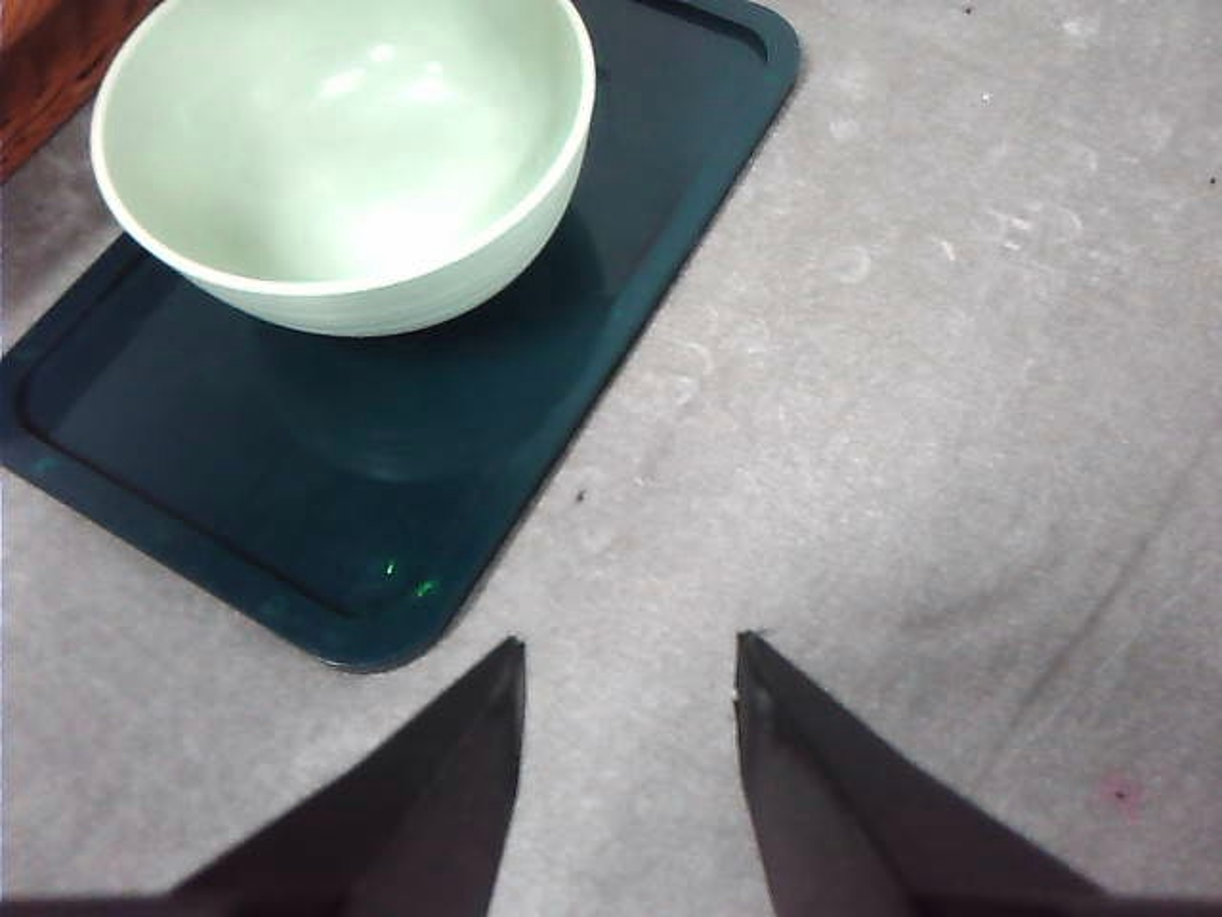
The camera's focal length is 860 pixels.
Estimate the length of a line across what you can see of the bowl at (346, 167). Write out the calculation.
True size ≈ 12.2 cm
Edge pixels: (94, 168), (579, 168)
Apparent size = 579 - 94 = 485 px
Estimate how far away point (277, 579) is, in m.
0.234
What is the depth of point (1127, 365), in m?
0.264
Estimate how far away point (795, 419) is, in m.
0.259
